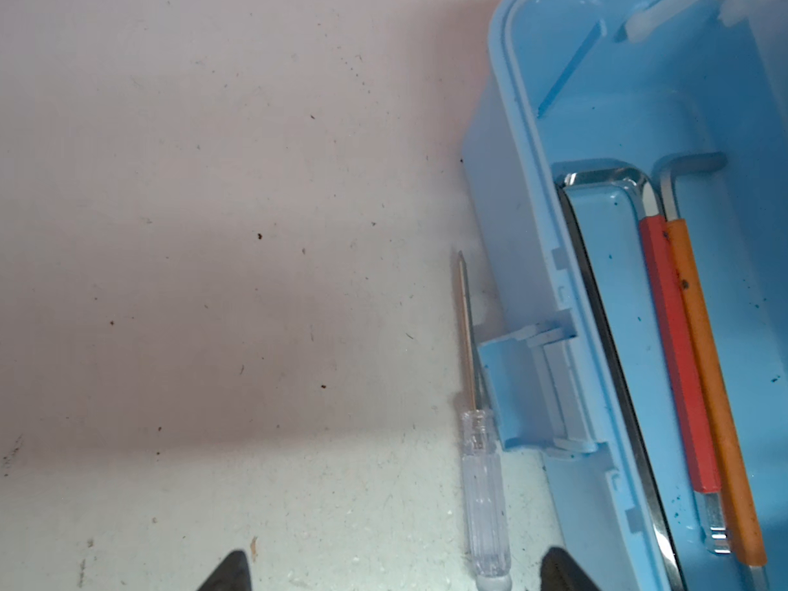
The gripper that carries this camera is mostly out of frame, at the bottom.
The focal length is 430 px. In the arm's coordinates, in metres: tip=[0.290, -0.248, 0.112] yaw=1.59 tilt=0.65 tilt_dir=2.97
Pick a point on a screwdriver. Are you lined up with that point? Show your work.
Screwdriver: pixel (479, 440)
Where the gripper would land if it went straight down: (354, 497)
Error right in the picture ≈ 0.054 m
Error up in the picture ≈ 0.023 m
Picture right, in the arm's axes = (cos(yaw), sin(yaw)) = (cos(1.59), sin(1.59)) = (-0.019, 1.000)
Picture up, in the arm's axes = (-sin(yaw), cos(yaw)) = (-1.000, -0.019)
Move = error right · picture right + error up · picture up = 0.054 · (-0.019, 1.000) + 0.023 · (-1.000, -0.019) = (-0.024, 0.054) m
Goal = tip + move = (0.290, -0.248) + (-0.024, 0.054) = (0.266, -0.194) m
Distance to move = √((-0.024)² + 0.054²) = 0.059 m
Lined up (within 0.02 m)? 0.059 ≥ 0.02, so no
